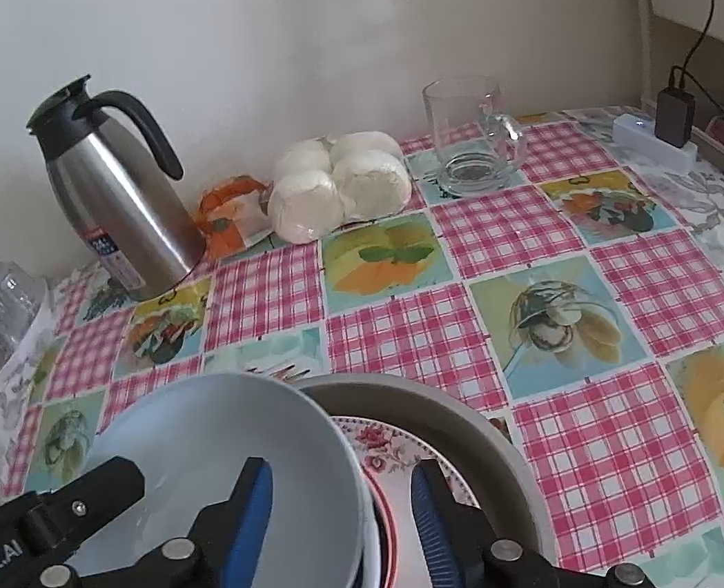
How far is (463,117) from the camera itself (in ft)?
1.28

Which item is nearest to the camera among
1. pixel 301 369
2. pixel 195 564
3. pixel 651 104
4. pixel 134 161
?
pixel 195 564

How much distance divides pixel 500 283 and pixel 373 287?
0.369 feet

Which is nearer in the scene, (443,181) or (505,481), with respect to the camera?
(505,481)

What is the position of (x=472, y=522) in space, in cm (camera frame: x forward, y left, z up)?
(8.4, -2.6, -5.1)

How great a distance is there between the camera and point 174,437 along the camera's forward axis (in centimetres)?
15.2

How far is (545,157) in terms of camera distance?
472mm

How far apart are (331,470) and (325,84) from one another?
549mm

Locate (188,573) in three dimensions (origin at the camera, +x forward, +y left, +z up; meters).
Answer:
(0.061, 0.032, -0.051)

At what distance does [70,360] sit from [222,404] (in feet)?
1.41

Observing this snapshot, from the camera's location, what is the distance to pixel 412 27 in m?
0.51

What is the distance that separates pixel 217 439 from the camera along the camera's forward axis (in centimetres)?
15.4

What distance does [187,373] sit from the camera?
372 millimetres

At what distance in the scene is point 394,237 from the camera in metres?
0.42

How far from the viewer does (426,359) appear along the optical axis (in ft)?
1.04

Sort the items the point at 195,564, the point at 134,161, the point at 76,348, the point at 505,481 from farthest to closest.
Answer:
the point at 76,348, the point at 134,161, the point at 505,481, the point at 195,564

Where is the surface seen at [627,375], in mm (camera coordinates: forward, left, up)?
(259, -193, -51)

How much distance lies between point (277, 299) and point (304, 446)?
27.7 cm

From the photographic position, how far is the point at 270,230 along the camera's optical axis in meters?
0.47

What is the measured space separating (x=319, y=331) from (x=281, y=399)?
21.9 cm

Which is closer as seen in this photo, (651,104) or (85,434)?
(85,434)

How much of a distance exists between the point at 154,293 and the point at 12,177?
38.7cm
